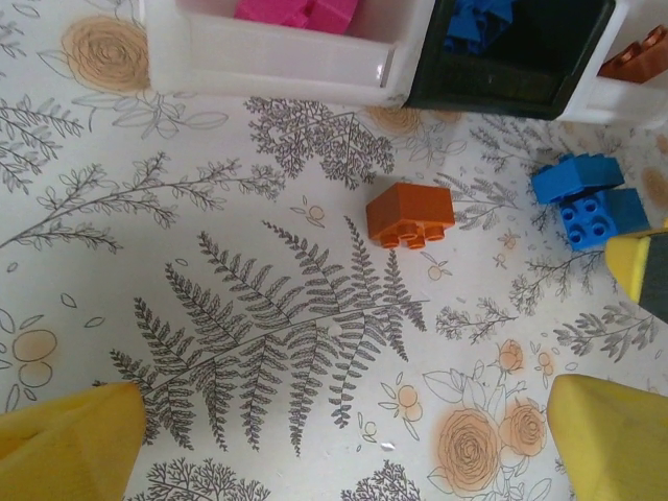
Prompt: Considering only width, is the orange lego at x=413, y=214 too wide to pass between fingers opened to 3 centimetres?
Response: Yes

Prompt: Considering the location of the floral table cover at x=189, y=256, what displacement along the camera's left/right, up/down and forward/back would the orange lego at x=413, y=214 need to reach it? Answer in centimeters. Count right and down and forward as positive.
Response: -9.8, 1.9, -1.5

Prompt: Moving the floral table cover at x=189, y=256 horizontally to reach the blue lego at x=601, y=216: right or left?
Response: right

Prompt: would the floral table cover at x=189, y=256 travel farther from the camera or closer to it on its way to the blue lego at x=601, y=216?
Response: farther

